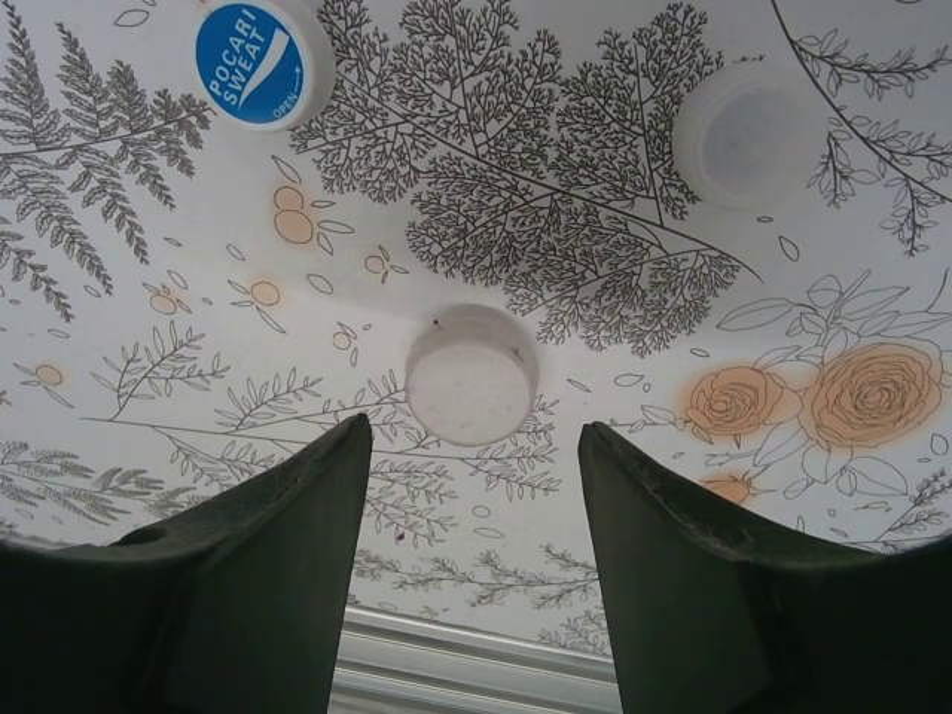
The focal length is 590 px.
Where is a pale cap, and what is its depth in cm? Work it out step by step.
Pixel: (744, 136)
Edge pixels: (680, 113), (817, 159)
Size in pixels = √((817 - 680)² + (159 - 113)²) = 145 px
True size ≈ 3.6 cm
Distance from the camera = focal length · true size / size in pixels = 590 · 3.6 / 145 = 14.6 cm
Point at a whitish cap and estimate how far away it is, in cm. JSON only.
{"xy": [472, 374], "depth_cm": 17.2}
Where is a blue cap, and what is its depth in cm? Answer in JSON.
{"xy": [252, 63], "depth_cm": 12.9}
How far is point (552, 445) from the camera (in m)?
0.196
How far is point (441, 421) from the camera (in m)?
0.177
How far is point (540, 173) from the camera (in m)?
0.151
